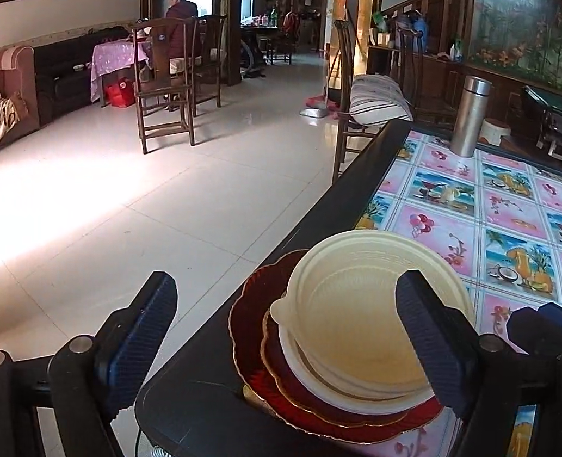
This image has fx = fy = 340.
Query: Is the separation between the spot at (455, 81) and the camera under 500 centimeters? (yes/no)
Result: Yes.
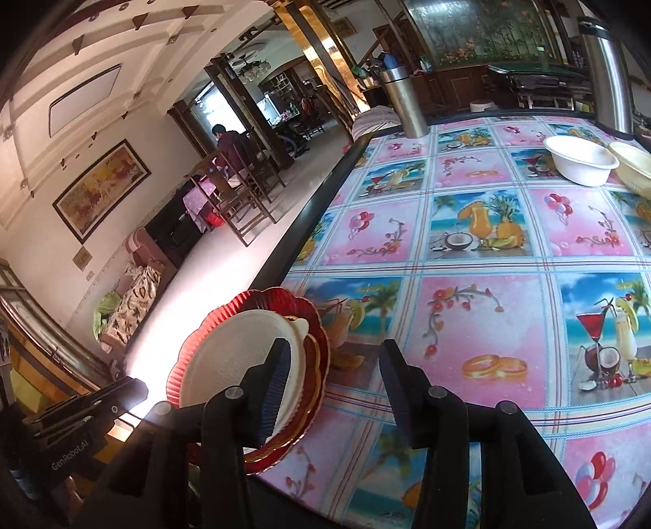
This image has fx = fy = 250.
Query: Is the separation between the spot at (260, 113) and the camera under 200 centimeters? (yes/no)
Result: No.
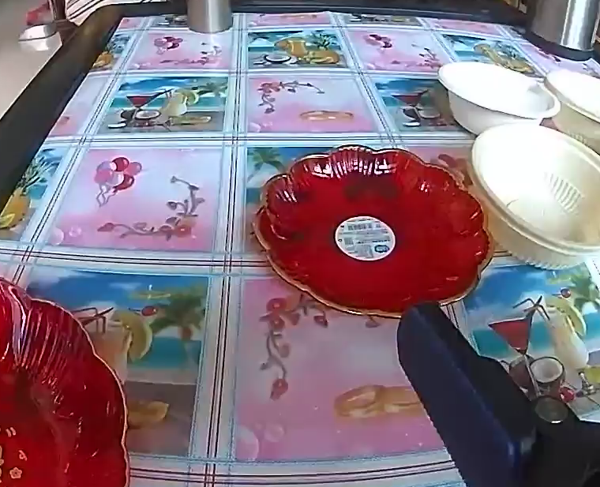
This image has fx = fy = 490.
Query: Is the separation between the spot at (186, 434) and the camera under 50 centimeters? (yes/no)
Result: Yes.
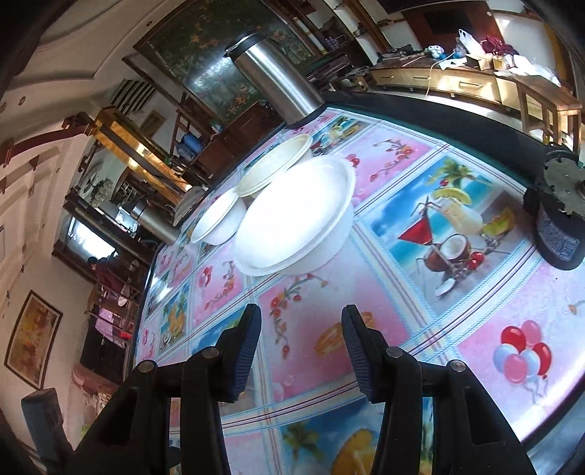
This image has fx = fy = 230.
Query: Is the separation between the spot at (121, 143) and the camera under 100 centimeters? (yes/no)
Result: No.
